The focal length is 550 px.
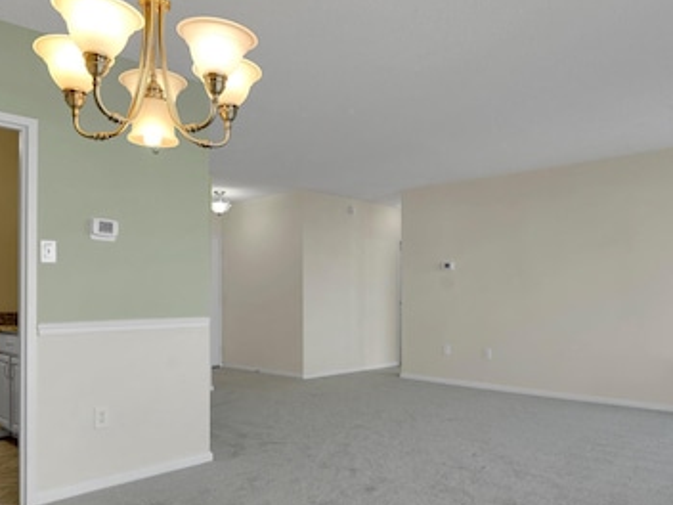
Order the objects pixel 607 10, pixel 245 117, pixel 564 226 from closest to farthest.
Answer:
pixel 607 10 → pixel 245 117 → pixel 564 226

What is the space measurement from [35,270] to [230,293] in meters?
5.78

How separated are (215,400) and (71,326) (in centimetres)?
300

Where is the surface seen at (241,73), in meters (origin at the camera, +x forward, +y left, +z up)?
(1.99, 0.33, 0.61)

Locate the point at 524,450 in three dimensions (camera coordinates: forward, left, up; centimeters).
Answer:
(384, -139, -147)

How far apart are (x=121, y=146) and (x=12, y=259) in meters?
2.11

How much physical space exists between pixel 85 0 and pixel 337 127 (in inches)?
131

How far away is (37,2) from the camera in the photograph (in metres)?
2.89

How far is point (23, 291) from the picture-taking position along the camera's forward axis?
303cm

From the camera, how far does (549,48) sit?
3.29 metres

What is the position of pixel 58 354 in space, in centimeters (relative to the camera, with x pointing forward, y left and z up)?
(307, 156, -59)

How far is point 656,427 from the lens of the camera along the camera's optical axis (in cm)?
451

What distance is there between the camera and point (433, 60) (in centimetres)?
347

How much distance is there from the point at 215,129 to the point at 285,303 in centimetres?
334

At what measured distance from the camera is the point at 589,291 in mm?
5863

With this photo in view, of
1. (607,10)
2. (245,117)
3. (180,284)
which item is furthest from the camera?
(245,117)

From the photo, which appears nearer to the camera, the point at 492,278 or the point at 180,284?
the point at 180,284

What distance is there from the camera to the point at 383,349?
8.71 m

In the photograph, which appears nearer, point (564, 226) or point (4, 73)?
point (4, 73)

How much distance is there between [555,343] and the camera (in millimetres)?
6057

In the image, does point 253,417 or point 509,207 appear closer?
point 253,417

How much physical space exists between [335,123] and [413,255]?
10.5ft

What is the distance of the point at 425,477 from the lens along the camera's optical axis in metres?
3.27
